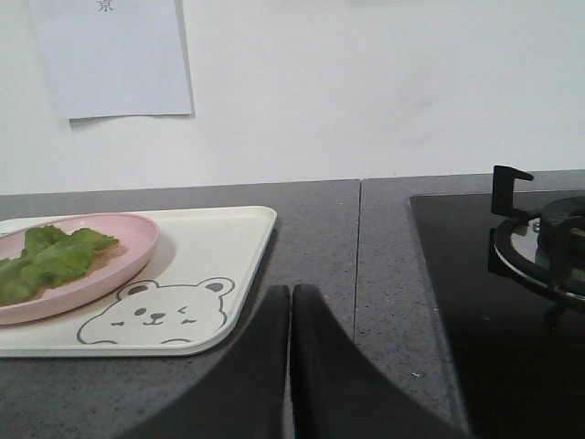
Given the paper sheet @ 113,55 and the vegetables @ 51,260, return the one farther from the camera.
the paper sheet
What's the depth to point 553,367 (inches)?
around 10.6in
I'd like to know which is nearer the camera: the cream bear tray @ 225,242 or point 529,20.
the cream bear tray @ 225,242
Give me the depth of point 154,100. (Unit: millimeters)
around 678mm
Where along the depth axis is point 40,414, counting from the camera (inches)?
around 10.9in
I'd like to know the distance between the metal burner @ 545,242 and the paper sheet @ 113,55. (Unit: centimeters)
around 59.9cm
